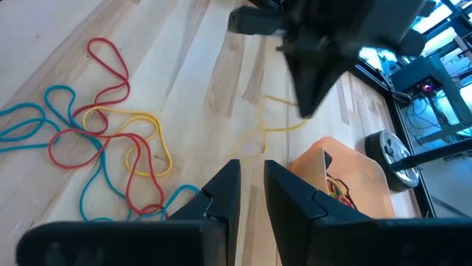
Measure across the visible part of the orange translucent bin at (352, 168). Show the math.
Physical span ~ 13.8 cm
Edges: (305, 152), (390, 199)
Span in the image = sqrt((390 - 305)**2 + (199 - 152)**2) = 97 px
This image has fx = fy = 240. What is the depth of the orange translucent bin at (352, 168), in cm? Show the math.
Distance = focal length * physical span / span in the image = 240 * 13.8 / 97 = 34.1 cm
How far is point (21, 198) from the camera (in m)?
0.18
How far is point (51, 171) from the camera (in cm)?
19.7
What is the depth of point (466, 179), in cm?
306.3
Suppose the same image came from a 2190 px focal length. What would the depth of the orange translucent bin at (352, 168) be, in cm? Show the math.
Distance = focal length * physical span / span in the image = 2190 * 13.8 / 97 = 311.6 cm
